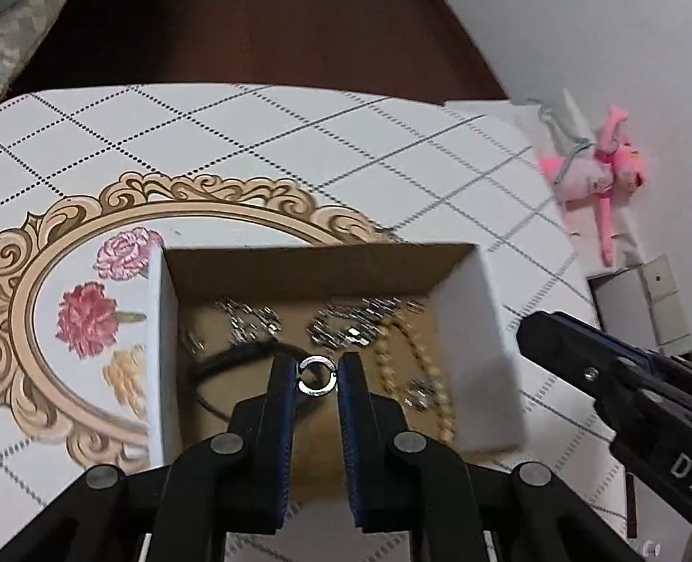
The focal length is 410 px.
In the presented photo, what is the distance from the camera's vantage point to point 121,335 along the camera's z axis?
220 mm

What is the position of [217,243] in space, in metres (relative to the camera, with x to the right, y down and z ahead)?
(-0.086, -0.025, 0.262)

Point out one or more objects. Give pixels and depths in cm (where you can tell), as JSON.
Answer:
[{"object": "small silver ring", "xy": [315, 378]}, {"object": "black cord", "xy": [237, 361]}, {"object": "table", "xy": [244, 139], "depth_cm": 30.0}, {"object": "open box", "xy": [493, 338], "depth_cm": 21.6}]

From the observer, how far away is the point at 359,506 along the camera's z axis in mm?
71

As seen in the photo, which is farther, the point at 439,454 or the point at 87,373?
the point at 87,373

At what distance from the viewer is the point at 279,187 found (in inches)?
11.48

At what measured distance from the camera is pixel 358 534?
0.213 metres

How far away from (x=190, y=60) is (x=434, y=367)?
3.401 ft

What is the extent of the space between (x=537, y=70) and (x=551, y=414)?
1.006 m

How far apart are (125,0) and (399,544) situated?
4.981ft

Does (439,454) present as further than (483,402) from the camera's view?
No

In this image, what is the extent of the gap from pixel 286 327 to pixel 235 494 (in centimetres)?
18.0

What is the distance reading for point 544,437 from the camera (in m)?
0.270

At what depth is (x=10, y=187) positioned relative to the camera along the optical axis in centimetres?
22.8

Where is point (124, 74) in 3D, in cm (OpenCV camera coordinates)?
(-56.9, -53.4, 84.2)

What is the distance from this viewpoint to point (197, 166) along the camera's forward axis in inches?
11.00

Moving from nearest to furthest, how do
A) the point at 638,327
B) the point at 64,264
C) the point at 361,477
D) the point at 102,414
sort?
the point at 361,477, the point at 102,414, the point at 64,264, the point at 638,327

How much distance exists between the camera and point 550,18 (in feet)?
2.681
